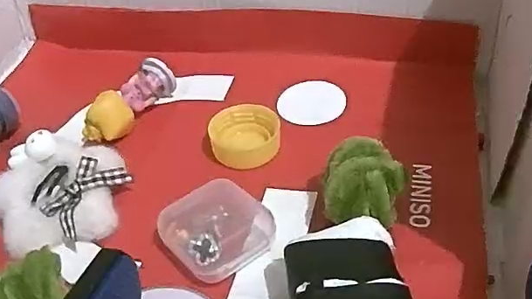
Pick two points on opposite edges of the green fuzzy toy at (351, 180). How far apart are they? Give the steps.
True size ≈ 2.7 cm
Opposite edges: (323, 178), (403, 184)
Apparent size = √((403 - 323)² + (184 - 178)²) = 80 px
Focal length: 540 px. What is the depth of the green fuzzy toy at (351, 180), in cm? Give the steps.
Distance = focal length · true size / apparent size = 540 · 2.7 / 80 = 18.2 cm
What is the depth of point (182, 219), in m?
0.178
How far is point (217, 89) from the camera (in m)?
0.256
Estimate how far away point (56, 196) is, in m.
0.180
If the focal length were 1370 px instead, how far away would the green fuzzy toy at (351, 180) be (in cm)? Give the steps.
Distance = focal length · true size / apparent size = 1370 · 2.7 / 80 = 46.2 cm
